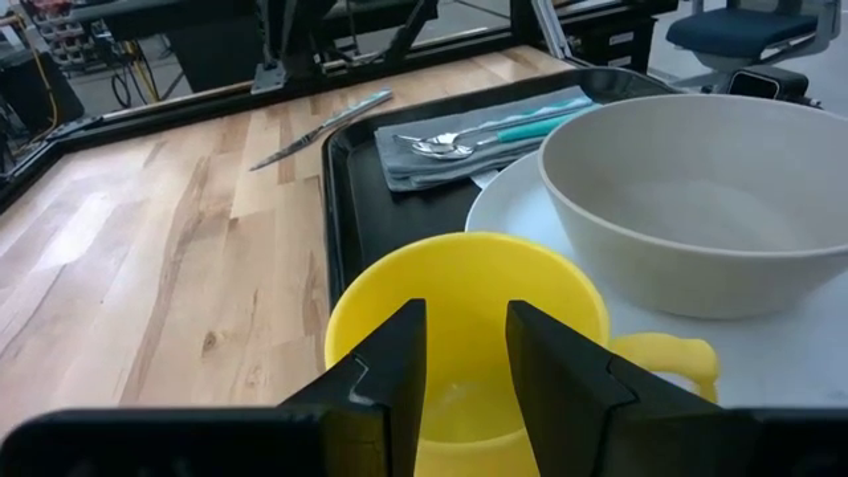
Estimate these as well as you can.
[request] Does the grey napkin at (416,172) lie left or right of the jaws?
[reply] It's left for the grey napkin at (416,172).
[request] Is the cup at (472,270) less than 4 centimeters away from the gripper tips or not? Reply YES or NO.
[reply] NO
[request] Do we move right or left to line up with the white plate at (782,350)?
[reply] Easy: right.
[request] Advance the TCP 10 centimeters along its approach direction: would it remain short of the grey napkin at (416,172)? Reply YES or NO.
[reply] YES
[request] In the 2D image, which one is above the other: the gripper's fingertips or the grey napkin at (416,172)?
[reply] The grey napkin at (416,172) appears above the gripper's fingertips in the 2D image.
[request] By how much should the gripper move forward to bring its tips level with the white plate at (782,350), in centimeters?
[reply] Roughly 8.0 centimeters.
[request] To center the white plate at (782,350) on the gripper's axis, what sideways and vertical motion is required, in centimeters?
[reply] You'd move 16.1 centimeters to the right and 6.4 centimeters down.
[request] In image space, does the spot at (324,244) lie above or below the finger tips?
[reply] In the 2D image, the spot at (324,244) is above the finger tips.
